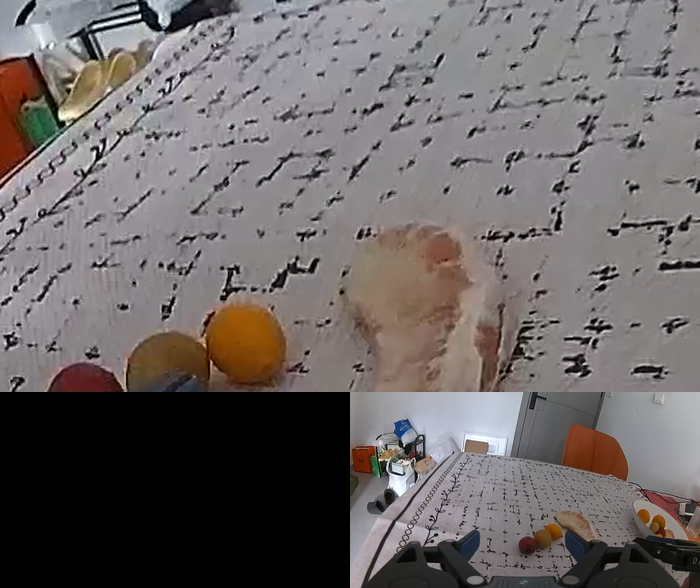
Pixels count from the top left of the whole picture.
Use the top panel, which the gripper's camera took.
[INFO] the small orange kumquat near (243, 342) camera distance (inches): 10.8
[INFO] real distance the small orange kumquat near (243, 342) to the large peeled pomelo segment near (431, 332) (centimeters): 6.1
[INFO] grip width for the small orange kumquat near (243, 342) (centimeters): 2.6
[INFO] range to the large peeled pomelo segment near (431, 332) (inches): 10.0
